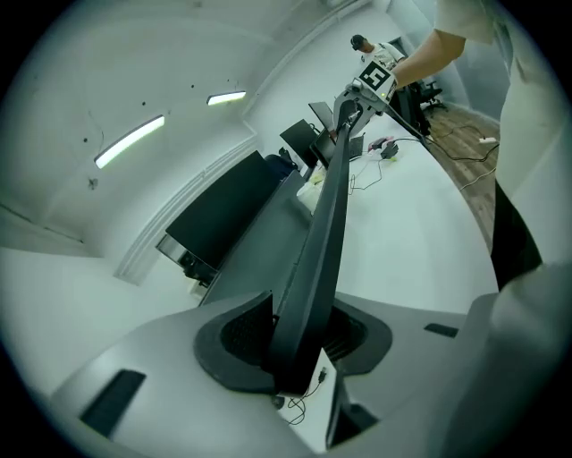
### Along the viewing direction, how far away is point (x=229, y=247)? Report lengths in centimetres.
50.9 cm from the camera.

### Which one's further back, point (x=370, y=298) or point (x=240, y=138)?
Farther: point (x=240, y=138)

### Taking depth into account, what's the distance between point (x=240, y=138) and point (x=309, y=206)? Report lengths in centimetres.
They're about 448.3 cm apart.

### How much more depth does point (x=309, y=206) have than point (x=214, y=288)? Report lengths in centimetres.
Roughly 23.0 cm farther from the camera.

